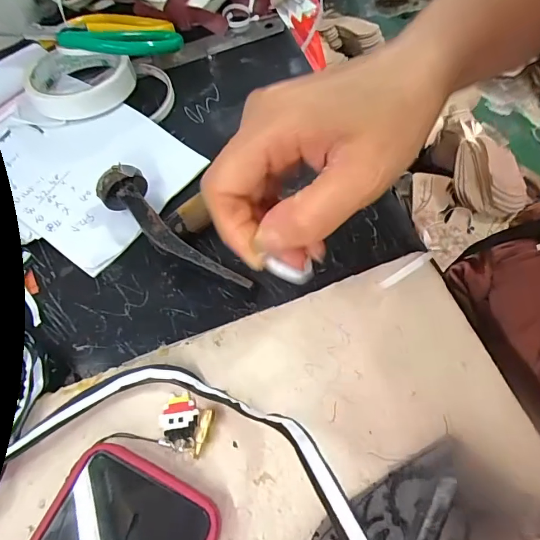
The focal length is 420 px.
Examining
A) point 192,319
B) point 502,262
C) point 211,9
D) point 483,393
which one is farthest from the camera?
point 211,9

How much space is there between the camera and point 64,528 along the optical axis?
0.203 meters

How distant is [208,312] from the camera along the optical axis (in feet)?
0.941

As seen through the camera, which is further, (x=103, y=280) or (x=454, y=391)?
(x=103, y=280)

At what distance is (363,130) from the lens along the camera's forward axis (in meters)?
0.167

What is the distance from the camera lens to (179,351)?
250mm

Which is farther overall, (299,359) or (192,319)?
(192,319)

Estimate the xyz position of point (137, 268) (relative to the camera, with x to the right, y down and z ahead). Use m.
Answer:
(-0.097, -0.001, 0.309)

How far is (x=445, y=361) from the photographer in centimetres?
23.4

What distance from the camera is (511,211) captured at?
1013 mm

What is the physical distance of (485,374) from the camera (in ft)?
0.752

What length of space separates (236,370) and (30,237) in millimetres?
194

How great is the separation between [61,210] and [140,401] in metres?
0.171

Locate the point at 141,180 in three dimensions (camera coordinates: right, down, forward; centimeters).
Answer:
(-9.7, -6.7, 31.6)

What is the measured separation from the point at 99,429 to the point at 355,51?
1.523m

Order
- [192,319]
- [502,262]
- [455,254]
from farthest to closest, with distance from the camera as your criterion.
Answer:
[455,254]
[502,262]
[192,319]

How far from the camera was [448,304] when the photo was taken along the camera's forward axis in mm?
246

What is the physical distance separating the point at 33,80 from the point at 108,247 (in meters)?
0.177

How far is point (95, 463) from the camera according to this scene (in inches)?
8.45

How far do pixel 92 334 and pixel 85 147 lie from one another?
15.8cm

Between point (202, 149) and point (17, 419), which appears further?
point (202, 149)

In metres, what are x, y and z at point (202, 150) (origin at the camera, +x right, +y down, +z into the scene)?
(-0.057, -0.100, 0.351)

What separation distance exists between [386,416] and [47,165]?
0.311 meters
